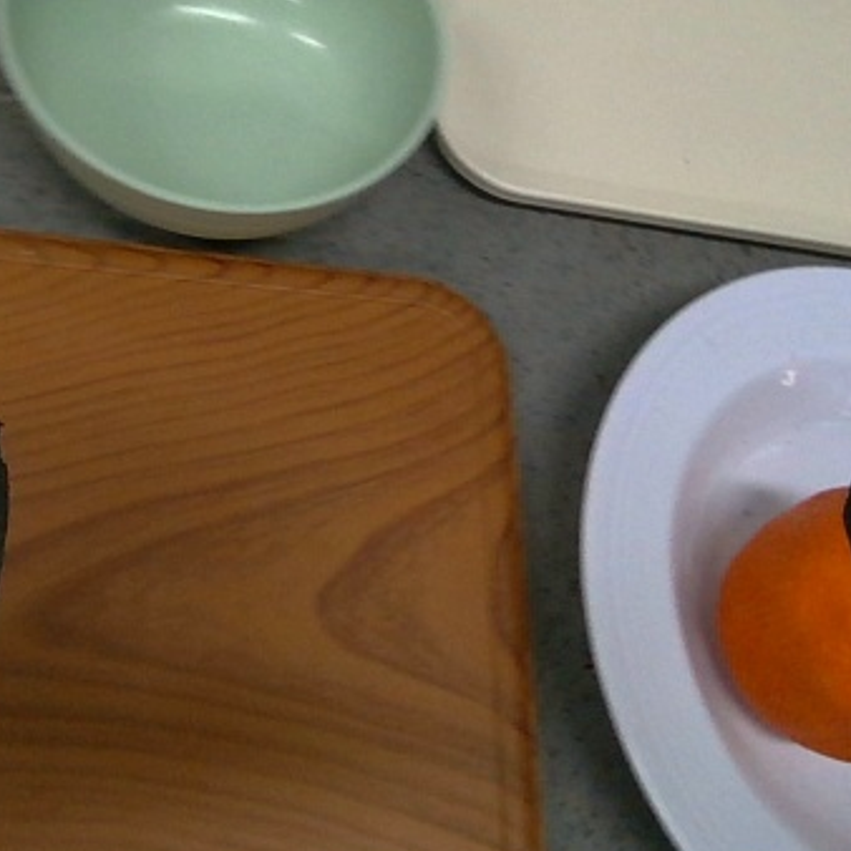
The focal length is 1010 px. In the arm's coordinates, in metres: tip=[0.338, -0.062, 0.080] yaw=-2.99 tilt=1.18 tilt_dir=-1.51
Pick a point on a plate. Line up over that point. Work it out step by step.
Plate: at (668, 479)
Going straight down, the gripper lands at: (193, 804)
Gap right in the picture ≈ 0.128 m
Gap up in the picture ≈ 0.087 m
Picture right, in the arm's axes = (cos(yaw), sin(yaw)) = (cos(-2.99), sin(-2.99)) = (-0.989, -0.151)
Picture up, in the arm's axes = (-sin(yaw), cos(yaw)) = (0.151, -0.989)
Move = gap right * picture right + gap up * picture up = 0.128 * (-0.989, -0.151) + 0.087 * (0.151, -0.989) = (-0.113, -0.105) m
Target = tip + move = (0.338, -0.062) + (-0.113, -0.105) = (0.225, -0.167) m
Distance to move = sqrt((-0.113)^2 + (-0.105)^2) = 0.154 m
Lined up before the move (within 0.02 m)? 0.154 >= 0.02, so no
